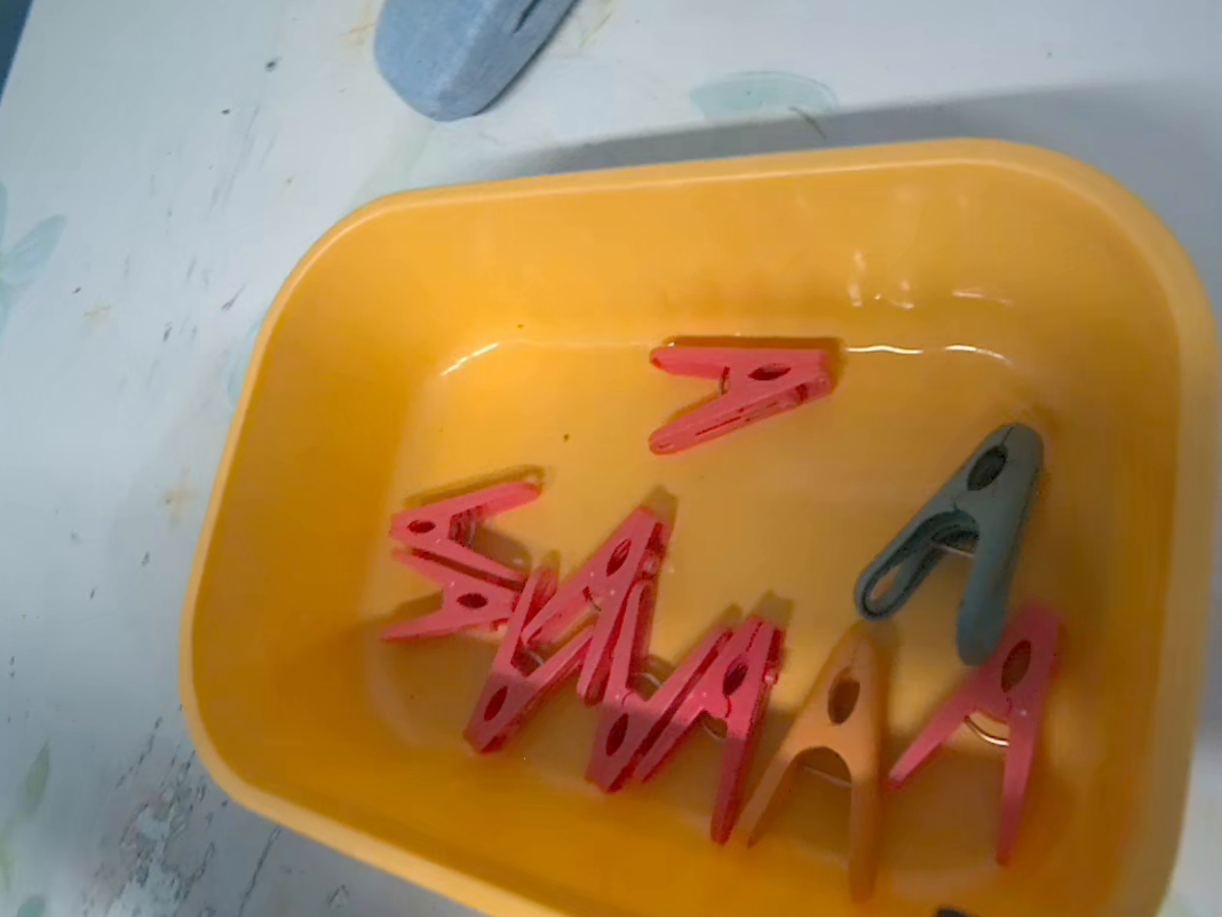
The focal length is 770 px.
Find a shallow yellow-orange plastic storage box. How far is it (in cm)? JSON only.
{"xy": [466, 326], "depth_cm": 27.4}
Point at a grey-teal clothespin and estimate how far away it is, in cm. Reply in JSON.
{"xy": [969, 516], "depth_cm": 19.1}
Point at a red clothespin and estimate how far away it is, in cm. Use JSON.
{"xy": [771, 379], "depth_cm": 23.2}
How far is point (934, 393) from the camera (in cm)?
21.5
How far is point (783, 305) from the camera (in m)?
0.22
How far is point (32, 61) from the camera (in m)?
0.51
